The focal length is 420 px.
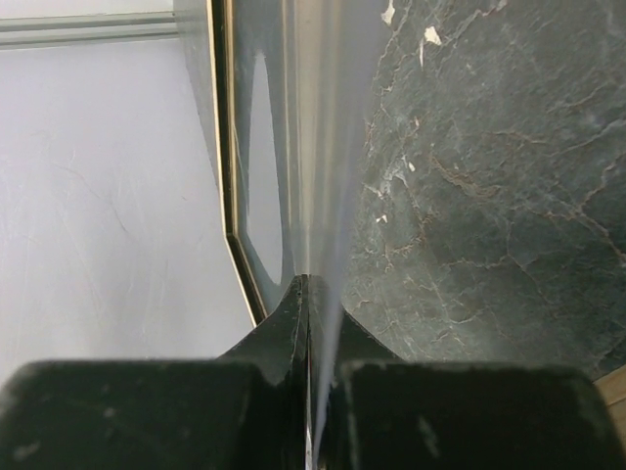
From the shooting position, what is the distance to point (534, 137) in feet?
0.322

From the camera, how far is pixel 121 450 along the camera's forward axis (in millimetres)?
30

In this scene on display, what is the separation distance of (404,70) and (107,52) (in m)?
0.683

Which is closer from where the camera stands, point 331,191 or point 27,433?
point 27,433

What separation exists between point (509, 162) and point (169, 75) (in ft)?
2.283

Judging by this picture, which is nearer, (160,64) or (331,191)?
(331,191)

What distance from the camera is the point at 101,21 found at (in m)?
0.653

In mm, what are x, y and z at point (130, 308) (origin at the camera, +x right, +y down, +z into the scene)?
(-272, 110, 631)

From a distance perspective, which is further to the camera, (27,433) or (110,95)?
(110,95)

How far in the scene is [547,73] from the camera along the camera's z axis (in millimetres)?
92

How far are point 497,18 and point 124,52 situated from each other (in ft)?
2.350

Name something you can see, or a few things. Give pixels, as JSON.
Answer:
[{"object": "clear pane", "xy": [324, 147]}]

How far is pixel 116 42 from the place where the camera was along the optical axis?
0.677m

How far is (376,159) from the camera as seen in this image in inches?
6.68

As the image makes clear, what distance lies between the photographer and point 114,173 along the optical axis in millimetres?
650

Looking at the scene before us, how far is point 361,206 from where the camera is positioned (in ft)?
0.628

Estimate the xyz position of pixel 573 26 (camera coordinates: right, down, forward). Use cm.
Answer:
(5.2, -4.2, 8.4)

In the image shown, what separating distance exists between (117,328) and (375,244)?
1.819 ft
